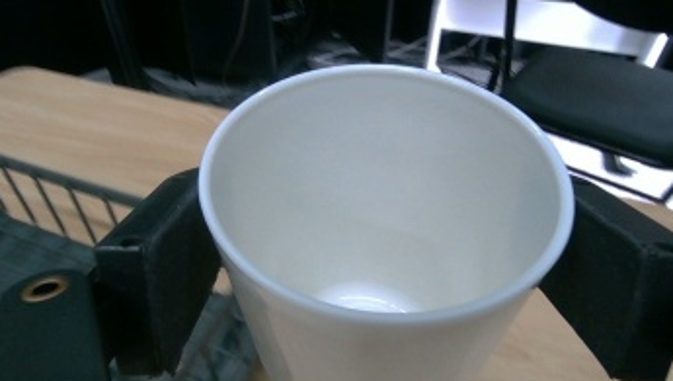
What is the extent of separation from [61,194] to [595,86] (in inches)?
38.43

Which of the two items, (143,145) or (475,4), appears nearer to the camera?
(143,145)

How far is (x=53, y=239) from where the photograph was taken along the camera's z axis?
0.995 ft

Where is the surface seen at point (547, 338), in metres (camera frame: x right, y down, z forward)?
(0.135, 0.095, 0.278)

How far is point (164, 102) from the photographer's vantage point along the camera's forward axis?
0.503 meters

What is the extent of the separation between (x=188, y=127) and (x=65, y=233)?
18.7 centimetres

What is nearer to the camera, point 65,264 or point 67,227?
point 65,264

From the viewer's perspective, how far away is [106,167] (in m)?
0.407

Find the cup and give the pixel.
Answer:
(385, 233)

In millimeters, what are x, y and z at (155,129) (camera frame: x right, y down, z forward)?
(-199, -67, 458)

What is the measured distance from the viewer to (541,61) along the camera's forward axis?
991 mm

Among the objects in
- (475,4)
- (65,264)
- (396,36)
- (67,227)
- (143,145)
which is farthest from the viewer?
(396,36)

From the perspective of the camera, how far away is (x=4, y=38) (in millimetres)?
1125

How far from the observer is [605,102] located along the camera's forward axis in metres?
0.845

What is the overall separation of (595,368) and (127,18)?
5.013ft

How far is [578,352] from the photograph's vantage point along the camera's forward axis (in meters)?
0.271

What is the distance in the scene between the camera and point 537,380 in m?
0.258

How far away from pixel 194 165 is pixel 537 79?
0.800m
